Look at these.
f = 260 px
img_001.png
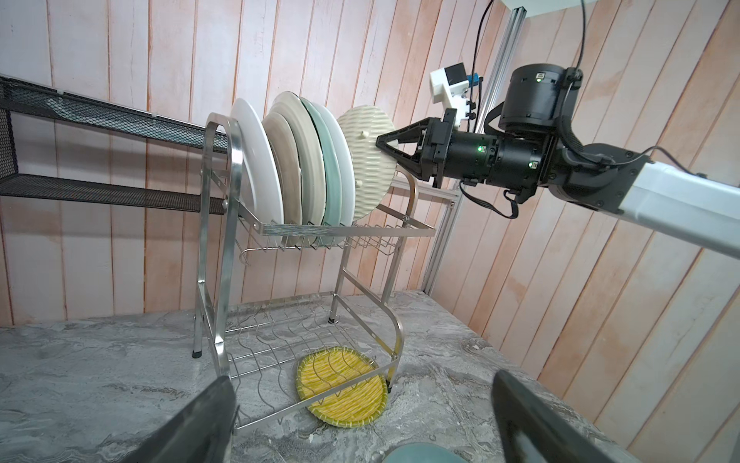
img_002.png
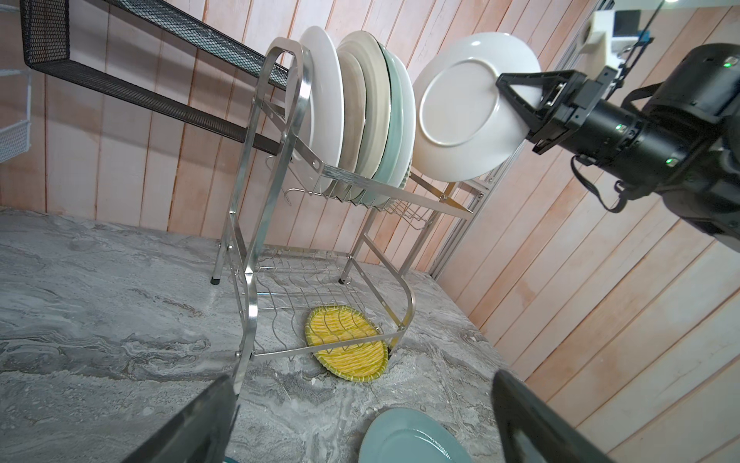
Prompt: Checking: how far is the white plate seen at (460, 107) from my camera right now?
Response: 36.2cm.

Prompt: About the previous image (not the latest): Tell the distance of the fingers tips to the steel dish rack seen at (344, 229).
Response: 22.6cm.

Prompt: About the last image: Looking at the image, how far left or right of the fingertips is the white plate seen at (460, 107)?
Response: Right by 14.3cm.

